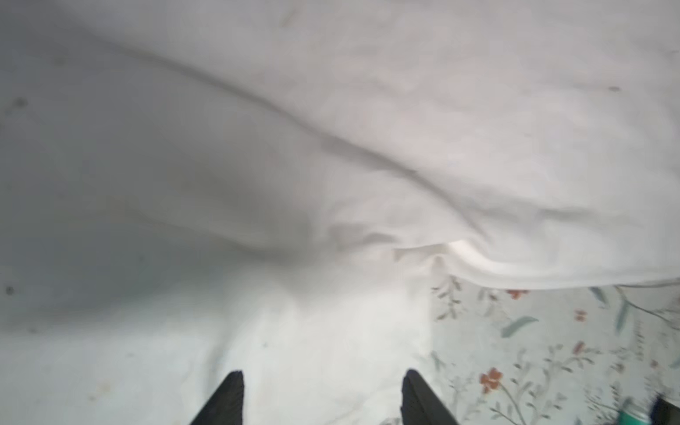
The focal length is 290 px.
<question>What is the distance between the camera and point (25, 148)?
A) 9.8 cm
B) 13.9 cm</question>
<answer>A) 9.8 cm</answer>
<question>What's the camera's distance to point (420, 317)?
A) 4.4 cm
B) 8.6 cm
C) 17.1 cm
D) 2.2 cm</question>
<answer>C) 17.1 cm</answer>
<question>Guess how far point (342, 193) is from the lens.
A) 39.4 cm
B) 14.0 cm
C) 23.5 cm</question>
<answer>B) 14.0 cm</answer>
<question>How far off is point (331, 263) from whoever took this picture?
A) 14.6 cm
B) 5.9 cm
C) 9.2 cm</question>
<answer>A) 14.6 cm</answer>
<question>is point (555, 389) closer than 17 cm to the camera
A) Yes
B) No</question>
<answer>B) No</answer>
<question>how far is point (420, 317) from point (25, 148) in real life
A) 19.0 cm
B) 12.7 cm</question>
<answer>A) 19.0 cm</answer>
